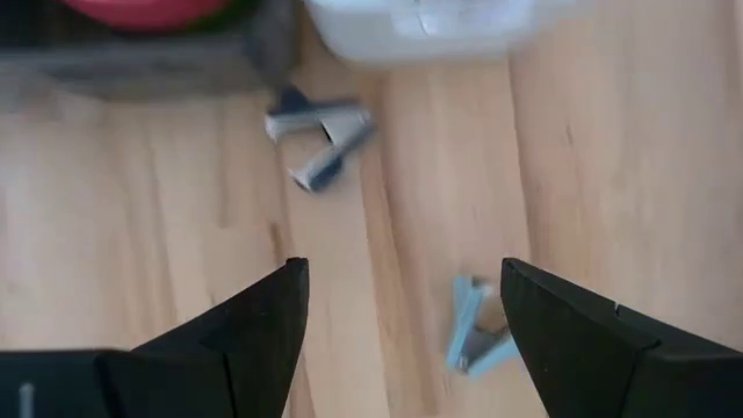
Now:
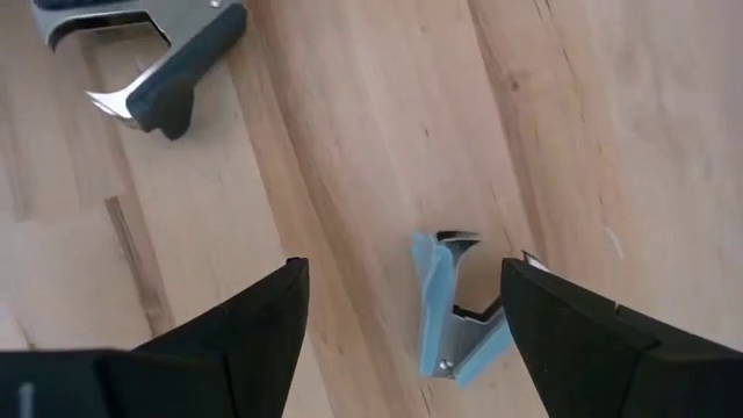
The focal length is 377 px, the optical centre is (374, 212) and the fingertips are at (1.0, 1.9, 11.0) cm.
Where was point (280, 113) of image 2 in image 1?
[383, 184]
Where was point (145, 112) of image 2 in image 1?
[312, 181]
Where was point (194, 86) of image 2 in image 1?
[338, 167]
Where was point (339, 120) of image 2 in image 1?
[420, 194]
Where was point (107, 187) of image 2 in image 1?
[272, 217]
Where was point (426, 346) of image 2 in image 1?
[452, 350]
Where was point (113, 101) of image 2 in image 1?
[300, 174]
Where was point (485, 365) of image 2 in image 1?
[492, 367]
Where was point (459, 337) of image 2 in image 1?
[475, 346]
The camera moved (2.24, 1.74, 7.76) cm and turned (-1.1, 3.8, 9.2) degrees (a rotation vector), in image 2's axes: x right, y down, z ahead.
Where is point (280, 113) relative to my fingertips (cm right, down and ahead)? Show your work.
Same point in image 1: (383, 184)
Lens distortion: small
With the camera's turn undone = (383, 184) rotated by (1.1, -3.8, -9.2) degrees = (353, 178)
Disparity in x = 353 - 280 = 73 px
Pixels from centre = 353 - 374 = -21 px
Depth = (focal length * move right - pixels from centre * move ahead) / disparity = (377 * 2.24 - (-21) * 7.76) / 73 = (844.48 - (-162.96)) / 73 = 1007.44 / 73 = 13.8 cm
Right of the camera = (x - centre x) * depth / focal length = (280 - 374) * 13.8 / 377 = -3.4 cm
Down from the camera = (y - centre y) * depth / focal length = (113 - 212) * 13.8 / 377 = -3.6 cm
From the fingertips = (right, down, depth) - fingertips = (-3.4, -3.6, 13.8) - (1.0, 1.9, 11.0) = (-4.4, -5.5, 2.8) cm
If I closed now, would that point be between the fingertips? no
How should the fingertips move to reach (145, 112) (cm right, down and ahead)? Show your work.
Same point in image 1: (312, 181)
Lens distortion: small
With the camera's turn undone = (312, 181) rotated by (1.1, -3.8, -9.2) degrees = (281, 186)
Disparity in x = 281 - 145 = 136 px
Pixels from centre = 281 - 374 = -93 px
Depth = (focal length * move right - pixels from centre * move ahead) / disparity = (377 * 2.24 - (-93) * 7.76) / 136 = (844.48 - (-721.68)) / 136 = 1566.16 / 136 = 11.5 cm
Right of the camera = (x - centre x) * depth / focal length = (145 - 374) * 11.5 / 377 = -7.0 cm
Down from the camera = (y - centre y) * depth / focal length = (112 - 212) * 11.5 / 377 = -3.1 cm
From the fingertips = (right, down, depth) - fingertips = (-7.0, -3.1, 11.5) - (1.0, 1.9, 11.0) = (-8.0, -5.0, 0.5) cm
If I closed now, would that point be between the fingertips? no
